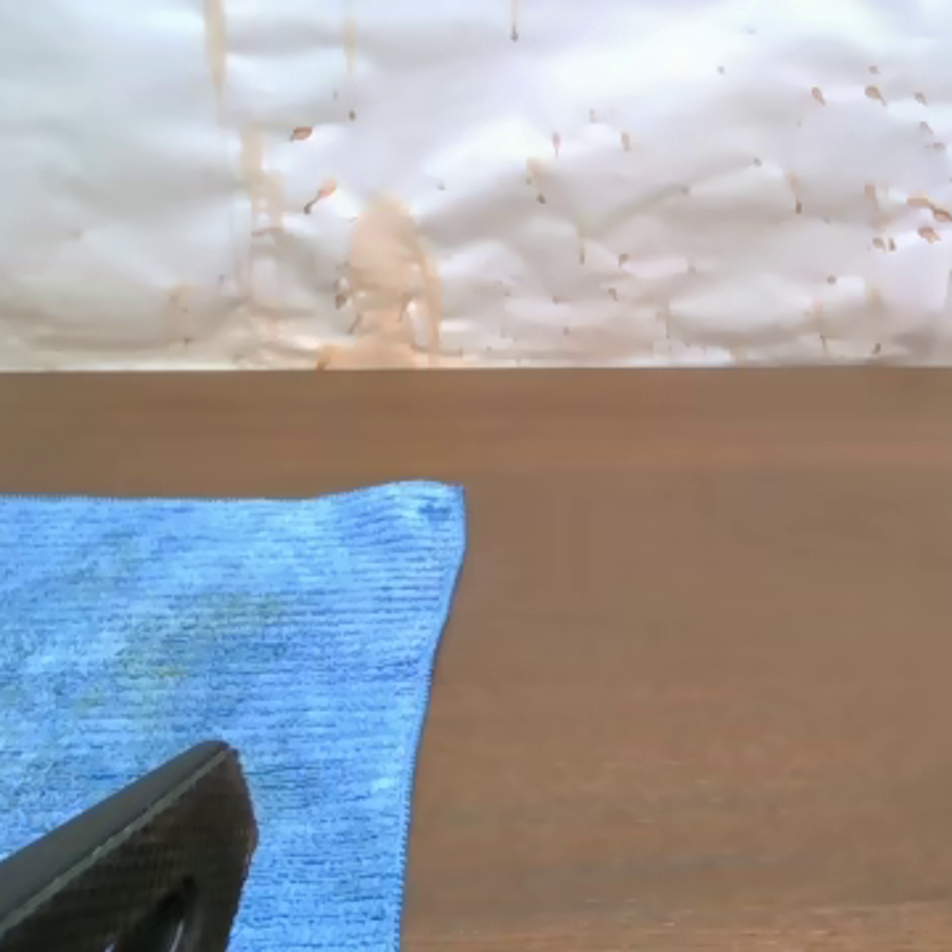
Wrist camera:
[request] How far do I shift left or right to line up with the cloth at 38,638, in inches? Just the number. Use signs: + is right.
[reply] -9.6
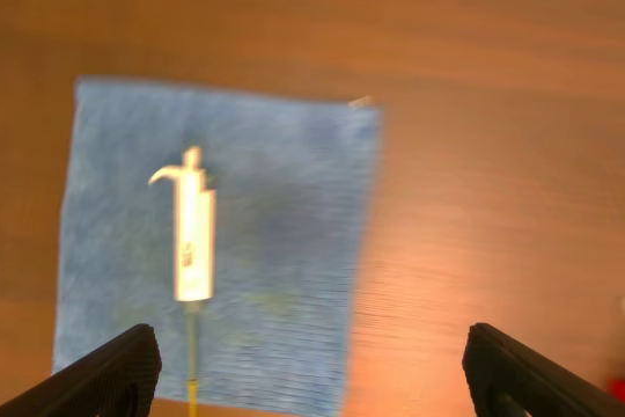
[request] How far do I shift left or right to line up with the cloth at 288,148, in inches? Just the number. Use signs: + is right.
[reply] -1.2
